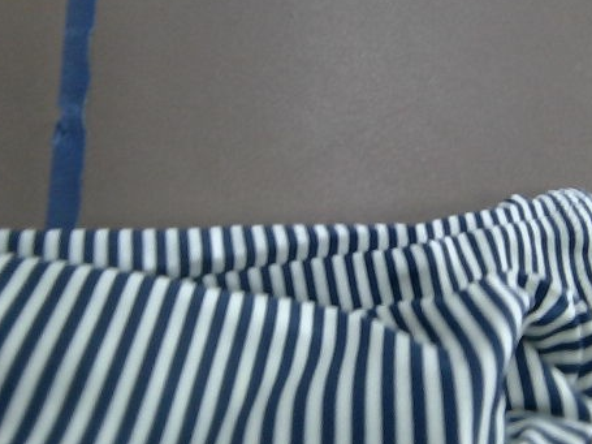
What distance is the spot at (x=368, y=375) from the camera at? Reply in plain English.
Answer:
The distance from the camera to the spot at (x=368, y=375) is 6.4 inches.
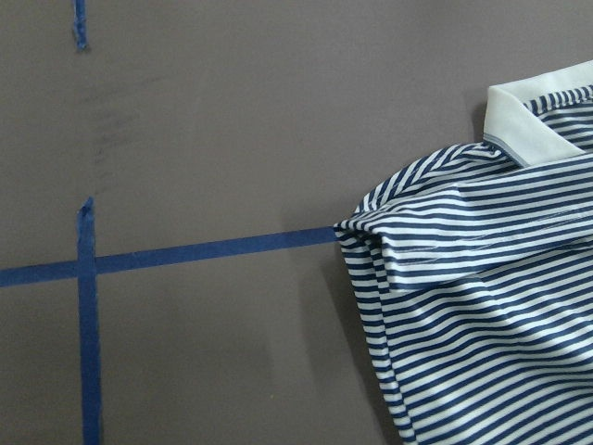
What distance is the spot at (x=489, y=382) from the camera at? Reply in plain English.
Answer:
The distance from the camera to the spot at (x=489, y=382) is 9.5 inches.
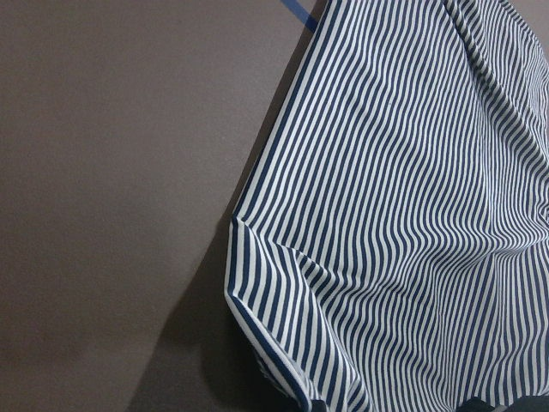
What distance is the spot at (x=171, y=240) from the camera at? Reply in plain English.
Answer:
The distance from the camera to the spot at (x=171, y=240) is 7.5 inches.
